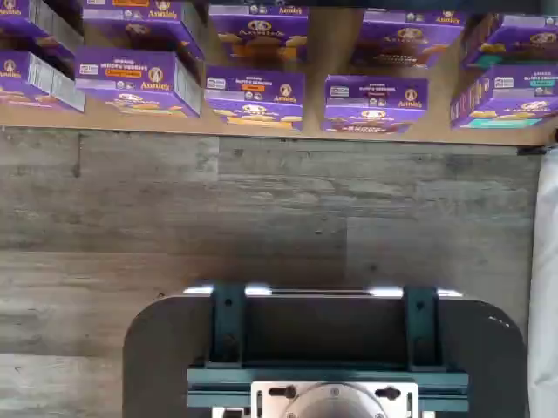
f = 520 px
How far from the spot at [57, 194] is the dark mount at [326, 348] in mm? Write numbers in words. six hundred thirty-four millimetres
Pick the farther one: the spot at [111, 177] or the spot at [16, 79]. the spot at [111, 177]
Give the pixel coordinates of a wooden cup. can't see any wooden cup
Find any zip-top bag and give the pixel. not in view
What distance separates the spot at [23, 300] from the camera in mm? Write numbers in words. one thousand twenty millimetres
